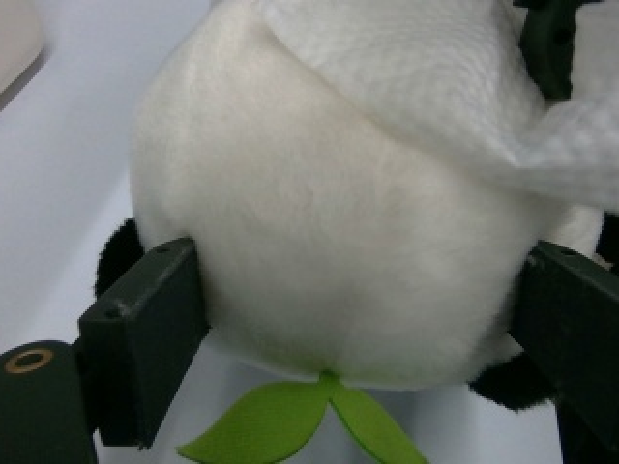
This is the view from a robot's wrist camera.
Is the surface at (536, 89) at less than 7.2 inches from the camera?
yep
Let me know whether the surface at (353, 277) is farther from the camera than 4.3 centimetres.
yep
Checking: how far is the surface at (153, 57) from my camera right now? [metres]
0.268 metres
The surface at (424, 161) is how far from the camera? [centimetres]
8.0 centimetres
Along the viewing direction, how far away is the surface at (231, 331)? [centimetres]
9.7 centimetres
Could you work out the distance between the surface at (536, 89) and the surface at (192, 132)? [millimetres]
76 millimetres
